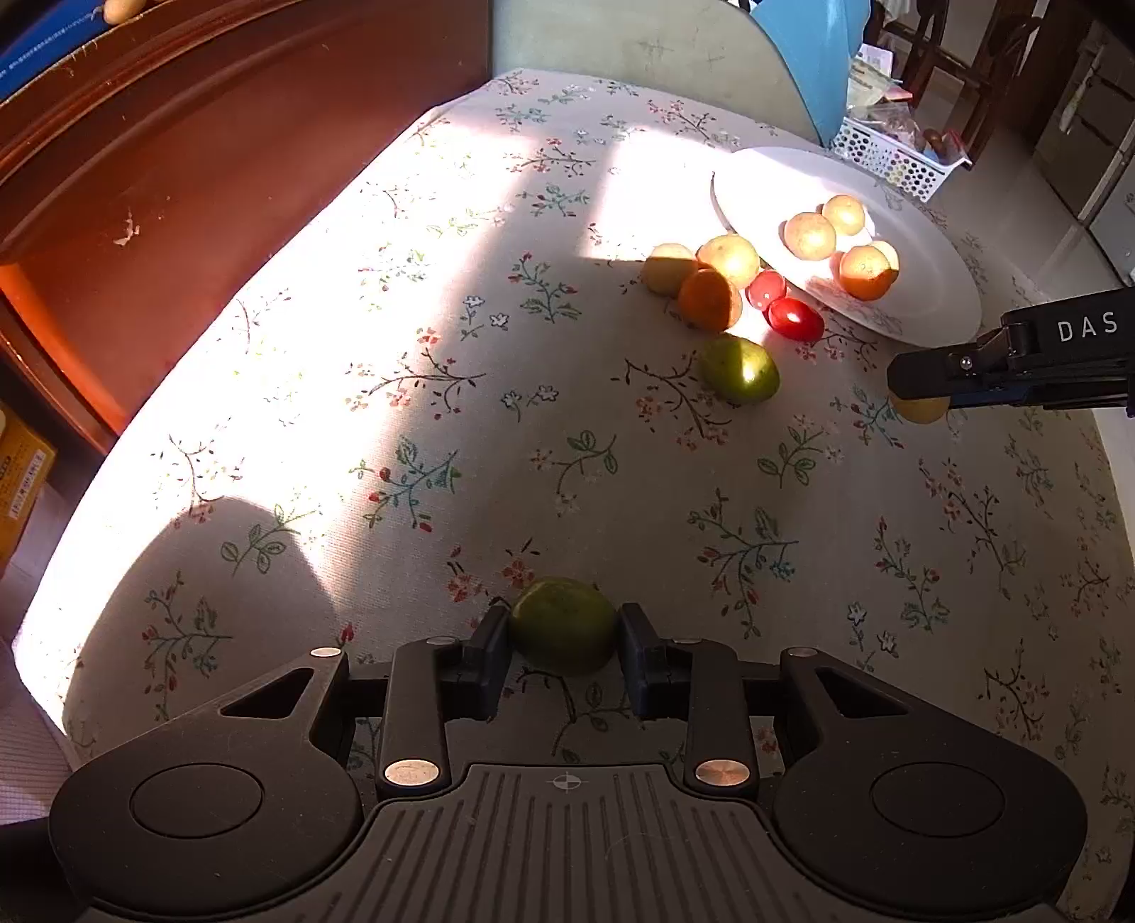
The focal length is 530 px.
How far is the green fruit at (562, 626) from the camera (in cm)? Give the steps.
Physical size ≈ 2.7 cm
Edges: (559, 673), (566, 578)
Apparent size = sqrt((566 - 559)^2 + (673 - 578)^2) = 95 px
Depth = focal length * physical size / apparent size = 530 * 2.7 / 95 = 15.1 cm
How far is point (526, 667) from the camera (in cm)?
16.4
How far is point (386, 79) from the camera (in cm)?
26.8
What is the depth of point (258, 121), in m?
0.194
